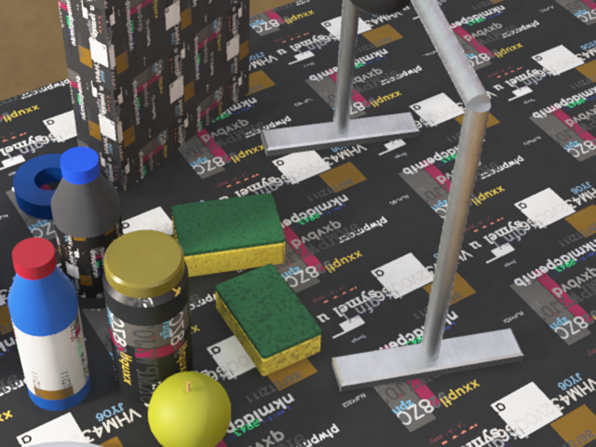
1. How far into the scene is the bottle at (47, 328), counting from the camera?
The picture puts the bottle at (47, 328) at a depth of 81.8 cm.
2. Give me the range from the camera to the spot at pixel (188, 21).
The camera depth at the spot at pixel (188, 21) is 102.8 cm.
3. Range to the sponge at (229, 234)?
The distance between the lens and the sponge at (229, 234) is 98.9 cm.
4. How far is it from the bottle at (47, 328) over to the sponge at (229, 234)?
The bottle at (47, 328) and the sponge at (229, 234) are 22.1 cm apart.
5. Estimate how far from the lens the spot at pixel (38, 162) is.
The z-distance from the camera to the spot at pixel (38, 162) is 106.7 cm.
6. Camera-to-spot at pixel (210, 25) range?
The spot at pixel (210, 25) is at a depth of 106.2 cm.
